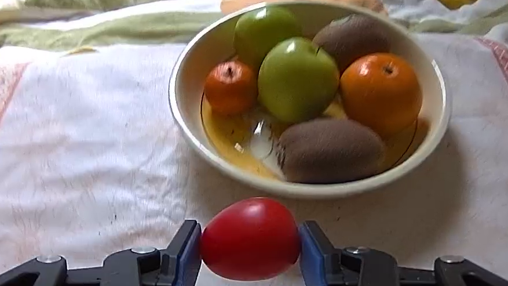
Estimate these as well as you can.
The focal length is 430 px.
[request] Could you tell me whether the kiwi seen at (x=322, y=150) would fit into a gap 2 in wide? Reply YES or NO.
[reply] YES.
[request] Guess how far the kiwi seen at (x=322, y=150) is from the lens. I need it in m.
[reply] ~0.25 m.
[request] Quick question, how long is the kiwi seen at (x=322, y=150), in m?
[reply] ~0.06 m.
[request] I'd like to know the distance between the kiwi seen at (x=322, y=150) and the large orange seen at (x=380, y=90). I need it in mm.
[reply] ~61 mm.
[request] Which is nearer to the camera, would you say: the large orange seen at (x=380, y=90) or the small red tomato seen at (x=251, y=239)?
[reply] The small red tomato.
